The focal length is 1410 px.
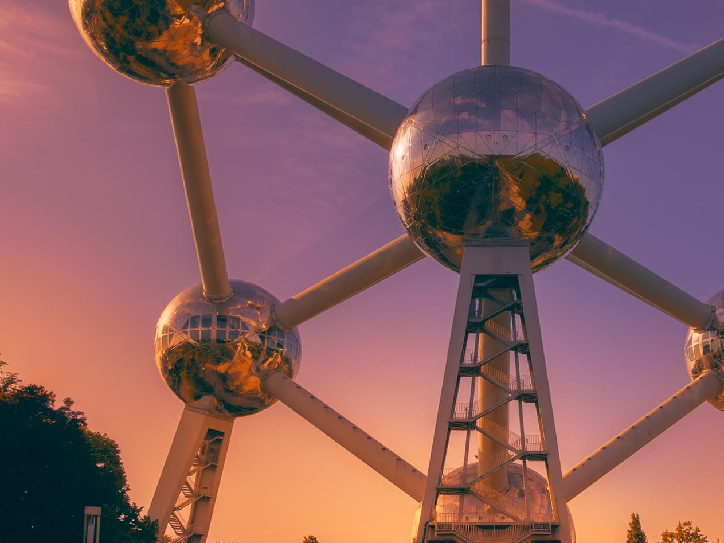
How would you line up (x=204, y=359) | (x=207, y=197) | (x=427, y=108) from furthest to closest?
1. (x=204, y=359)
2. (x=207, y=197)
3. (x=427, y=108)

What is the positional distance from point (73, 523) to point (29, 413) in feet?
12.4

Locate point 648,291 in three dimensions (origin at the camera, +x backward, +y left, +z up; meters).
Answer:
(-42.33, -8.69, -0.61)

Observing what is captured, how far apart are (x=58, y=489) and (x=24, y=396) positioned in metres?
3.60

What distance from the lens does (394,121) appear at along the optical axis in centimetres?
3262

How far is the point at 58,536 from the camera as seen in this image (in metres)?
42.2

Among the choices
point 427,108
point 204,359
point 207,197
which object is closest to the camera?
point 427,108

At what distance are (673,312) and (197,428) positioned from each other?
1686 centimetres

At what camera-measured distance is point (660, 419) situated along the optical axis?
145 feet

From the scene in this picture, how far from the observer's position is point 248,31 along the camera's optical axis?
3334cm

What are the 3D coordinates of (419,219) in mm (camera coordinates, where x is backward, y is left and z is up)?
(-32047, -1313, 1191)

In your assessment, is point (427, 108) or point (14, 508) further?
point (14, 508)

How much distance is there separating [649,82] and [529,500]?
12.1m

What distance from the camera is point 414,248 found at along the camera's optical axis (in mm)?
40677

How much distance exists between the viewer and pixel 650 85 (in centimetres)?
3269

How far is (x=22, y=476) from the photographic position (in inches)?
1663

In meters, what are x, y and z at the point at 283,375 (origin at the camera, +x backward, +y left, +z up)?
(-46.49, 2.53, -3.39)

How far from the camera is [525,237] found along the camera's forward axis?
32.3 meters

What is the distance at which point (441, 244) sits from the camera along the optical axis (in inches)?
1309

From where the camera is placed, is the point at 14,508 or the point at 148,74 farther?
the point at 14,508

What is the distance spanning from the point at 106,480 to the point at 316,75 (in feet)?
62.7

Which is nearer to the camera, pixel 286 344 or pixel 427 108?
pixel 427 108

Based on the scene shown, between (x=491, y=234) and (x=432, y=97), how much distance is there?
11.5 feet
